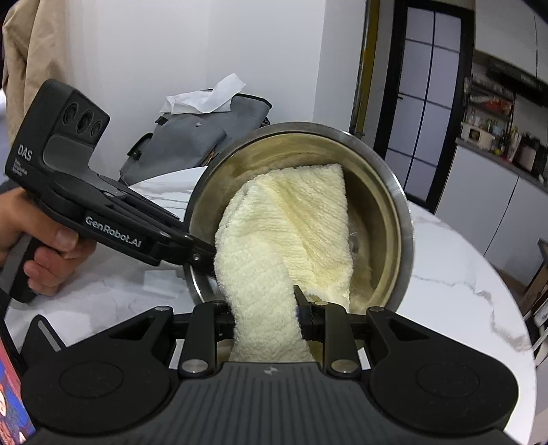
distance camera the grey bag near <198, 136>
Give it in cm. About 57.5 cm from the camera.
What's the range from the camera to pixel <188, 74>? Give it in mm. 720 mm, roughly.
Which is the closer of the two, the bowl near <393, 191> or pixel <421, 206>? The bowl near <393, 191> is closer.
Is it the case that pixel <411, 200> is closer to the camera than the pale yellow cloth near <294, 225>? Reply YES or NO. NO.
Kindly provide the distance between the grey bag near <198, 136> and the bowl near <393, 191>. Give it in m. approx 0.559 m
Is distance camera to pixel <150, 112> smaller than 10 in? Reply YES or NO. NO.
